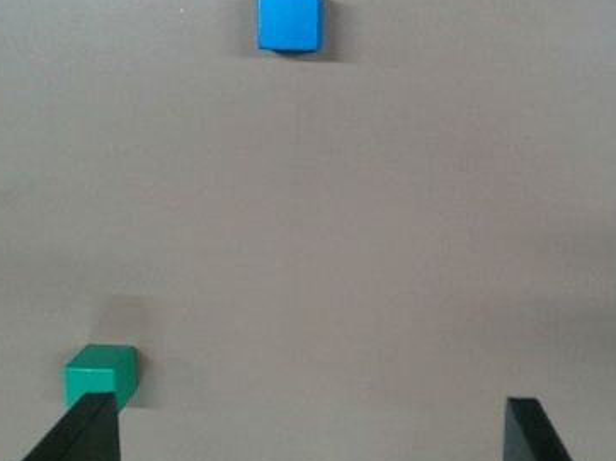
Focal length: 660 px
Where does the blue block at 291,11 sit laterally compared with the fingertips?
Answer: left by 42 millimetres
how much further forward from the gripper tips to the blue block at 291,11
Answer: 389 millimetres
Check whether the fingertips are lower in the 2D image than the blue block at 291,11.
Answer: yes
